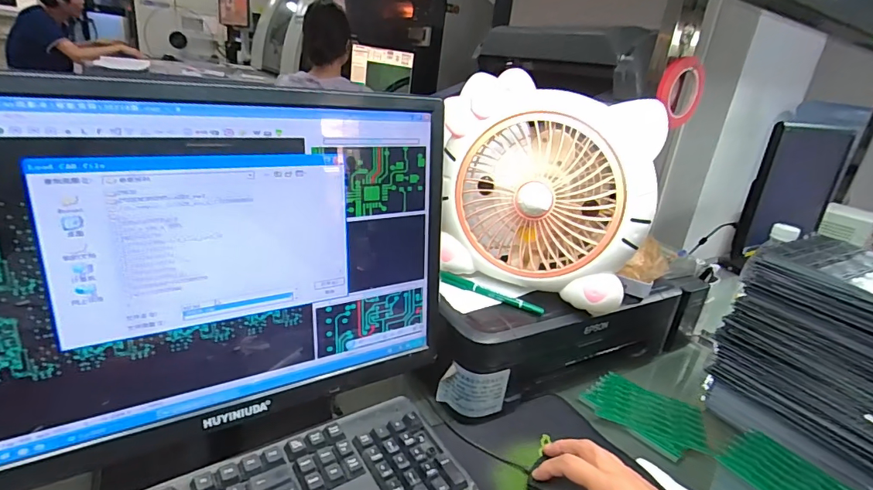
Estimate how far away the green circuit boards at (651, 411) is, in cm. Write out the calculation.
Opposite edges: (593, 382), (709, 451)
True size ≈ 17.0 cm
Size in the image = √((709 - 593)² + (451 - 382)²) = 135 px
Focal length ≈ 460 px
Depth = focal length × true size / size in the image = 460 × 17.0 / 135 = 57.9 cm
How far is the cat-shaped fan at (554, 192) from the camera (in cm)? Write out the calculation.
Opposite edges: (572, 92), (574, 307)
True size ≈ 27.2 cm
Size in the image = √((574 - 572)² + (307 - 92)²) = 215 px
Depth = focal length × true size / size in the image = 460 × 27.2 / 215 = 58.2 cm
